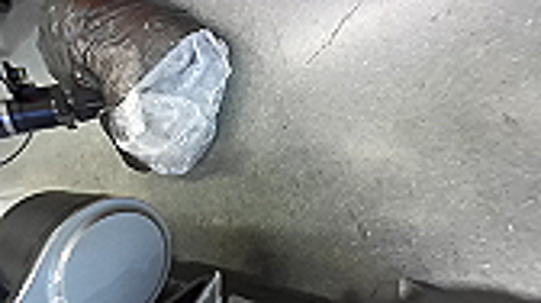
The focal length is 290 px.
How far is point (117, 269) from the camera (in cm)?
29.1
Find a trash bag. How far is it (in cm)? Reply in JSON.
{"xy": [127, 46], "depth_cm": 44.8}
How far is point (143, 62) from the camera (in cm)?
44.4
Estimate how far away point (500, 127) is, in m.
0.313
